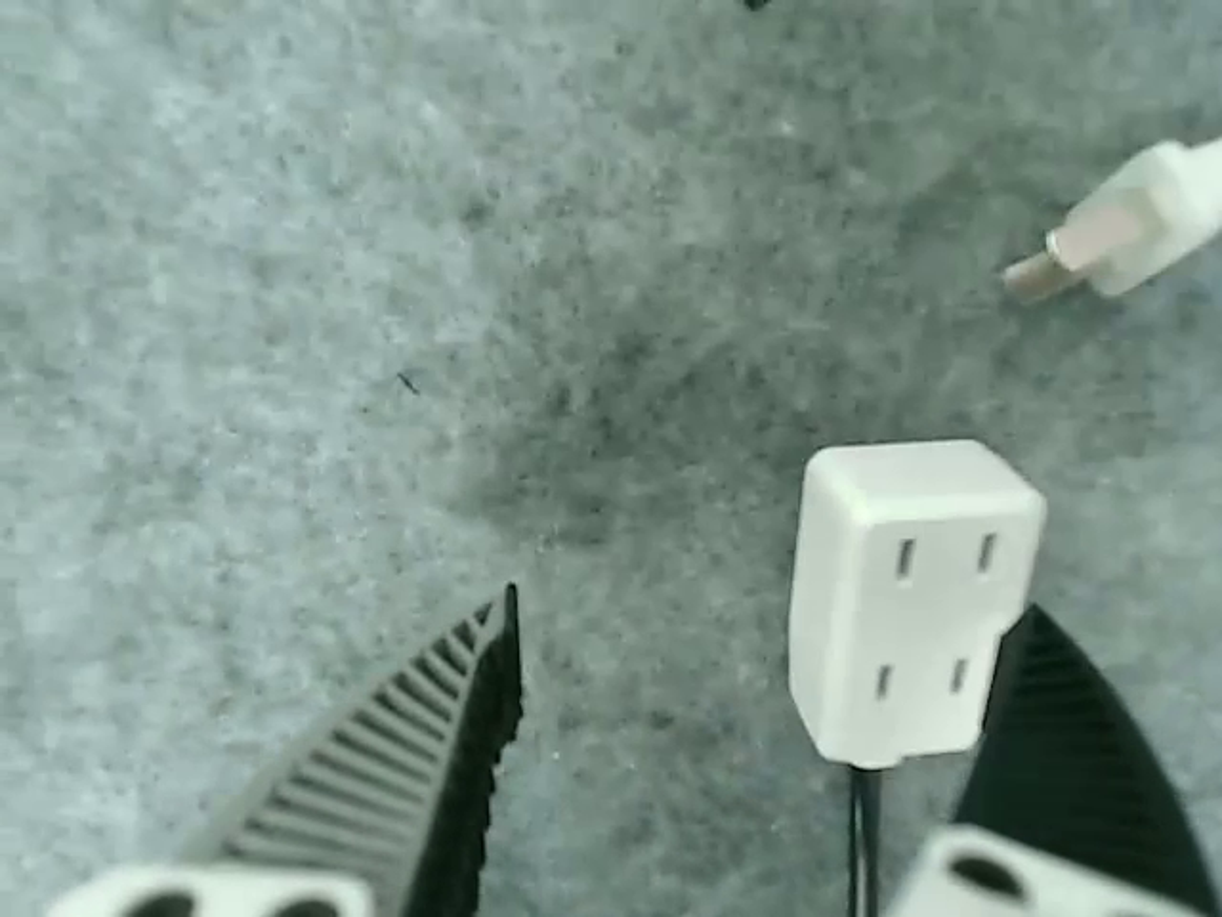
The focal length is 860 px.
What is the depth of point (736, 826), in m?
0.161
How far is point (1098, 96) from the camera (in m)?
0.127
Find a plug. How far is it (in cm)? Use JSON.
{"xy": [919, 533], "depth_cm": 11.9}
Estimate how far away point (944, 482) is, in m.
0.122
